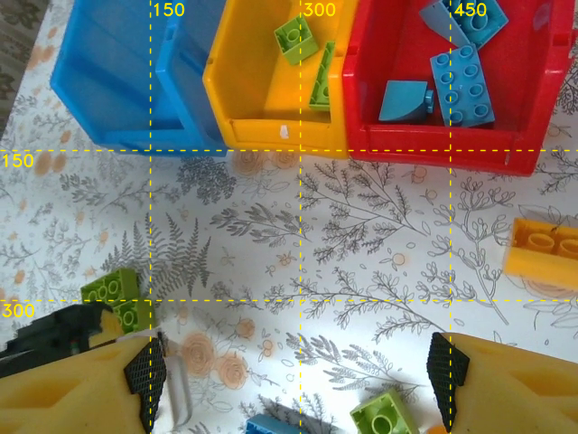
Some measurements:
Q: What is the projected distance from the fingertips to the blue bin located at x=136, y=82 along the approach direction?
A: 35.1 cm
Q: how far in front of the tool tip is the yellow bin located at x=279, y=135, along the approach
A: 22.3 cm
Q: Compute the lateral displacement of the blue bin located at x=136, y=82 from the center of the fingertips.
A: 17.2 cm left
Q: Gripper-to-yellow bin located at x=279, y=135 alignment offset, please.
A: 0.9 cm left, 0.9 cm up
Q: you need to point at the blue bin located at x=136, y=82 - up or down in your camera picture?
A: up
